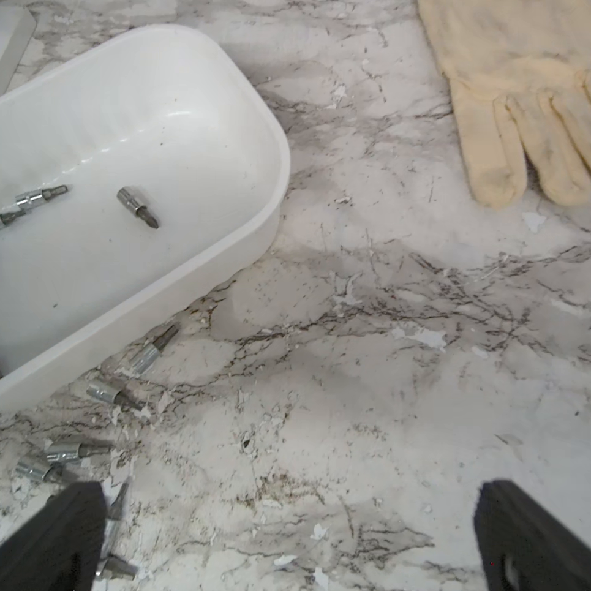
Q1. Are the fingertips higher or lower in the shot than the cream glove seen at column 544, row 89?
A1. lower

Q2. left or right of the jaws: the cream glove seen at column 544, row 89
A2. right

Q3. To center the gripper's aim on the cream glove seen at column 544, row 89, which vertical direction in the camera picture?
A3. up

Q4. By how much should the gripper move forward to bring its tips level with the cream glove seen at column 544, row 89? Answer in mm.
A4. 263

